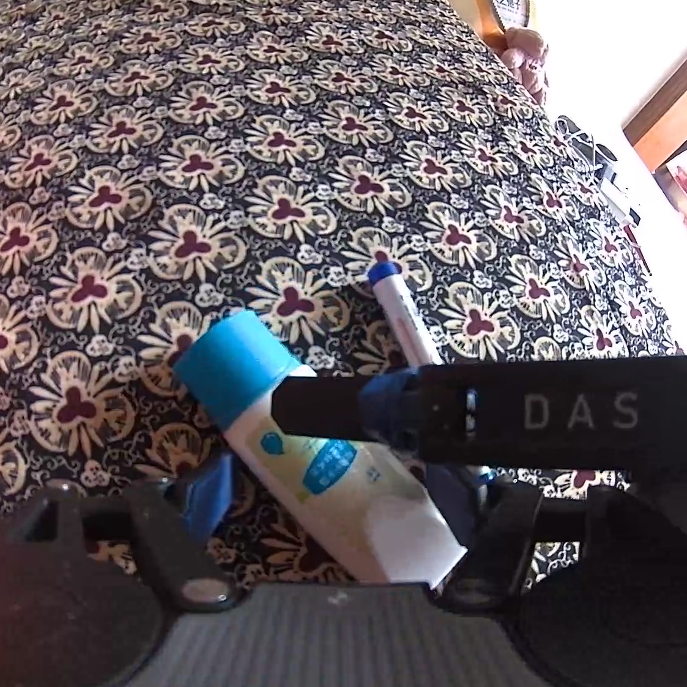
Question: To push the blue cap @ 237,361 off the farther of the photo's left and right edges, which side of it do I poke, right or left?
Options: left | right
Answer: left

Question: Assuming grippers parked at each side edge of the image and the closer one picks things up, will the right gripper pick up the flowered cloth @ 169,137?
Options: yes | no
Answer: no

